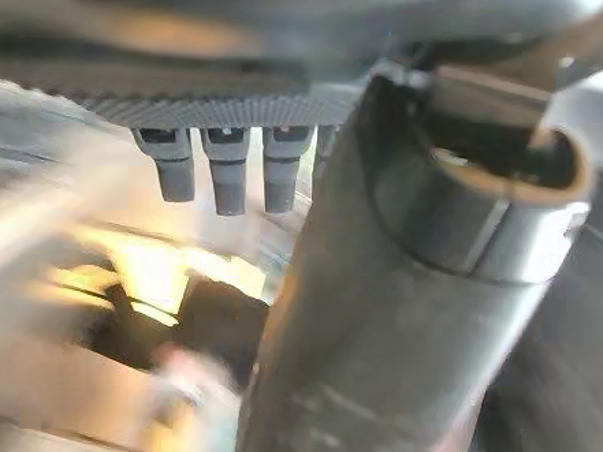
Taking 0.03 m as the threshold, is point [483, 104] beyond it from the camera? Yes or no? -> yes
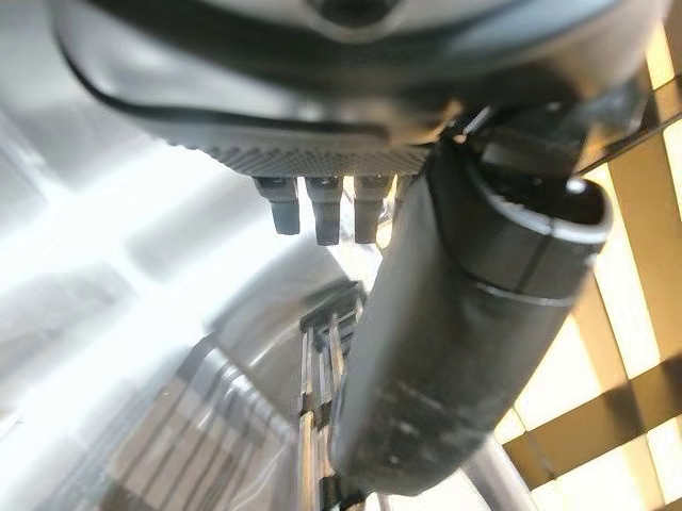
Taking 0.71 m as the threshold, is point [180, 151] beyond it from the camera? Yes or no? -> no
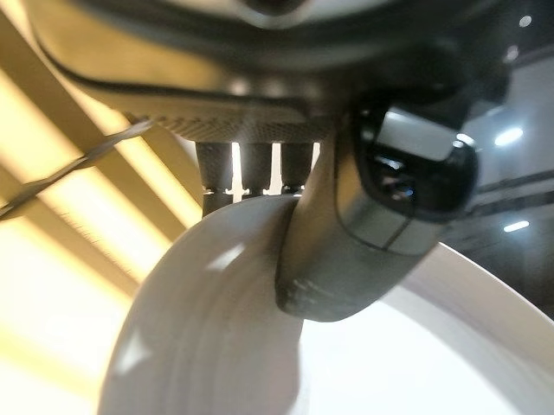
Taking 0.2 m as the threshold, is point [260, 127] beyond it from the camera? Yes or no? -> no
